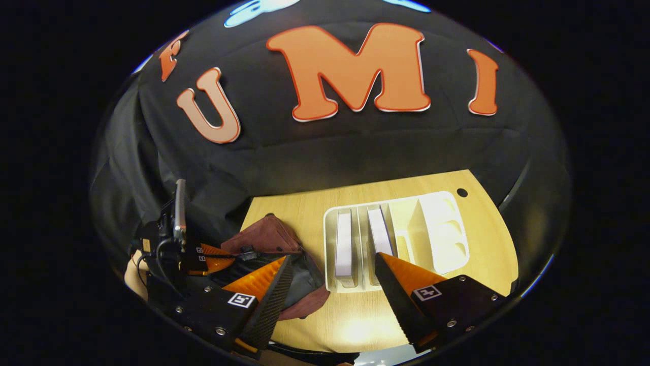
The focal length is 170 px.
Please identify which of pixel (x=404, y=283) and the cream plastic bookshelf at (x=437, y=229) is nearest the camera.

Pixel (x=404, y=283), by the look of it.

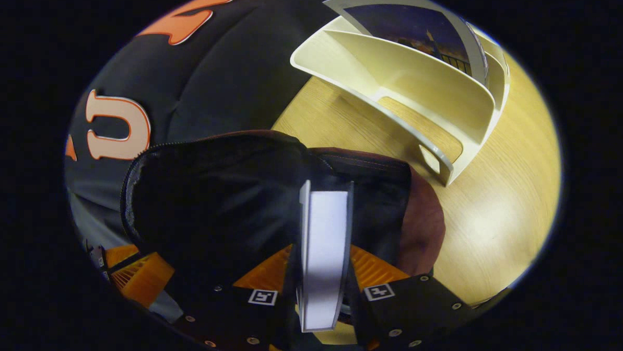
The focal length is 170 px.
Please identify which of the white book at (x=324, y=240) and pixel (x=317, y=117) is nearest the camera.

The white book at (x=324, y=240), by the look of it.

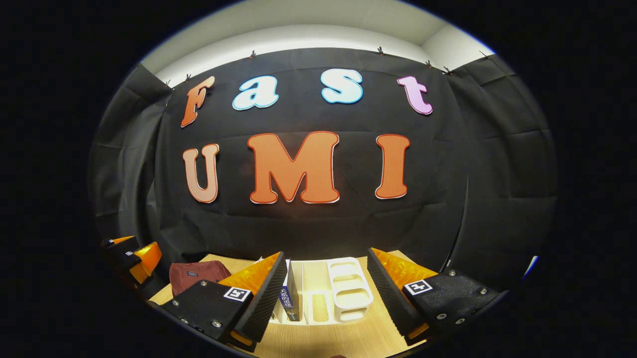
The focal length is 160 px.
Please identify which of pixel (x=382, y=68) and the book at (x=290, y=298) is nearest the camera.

The book at (x=290, y=298), by the look of it.

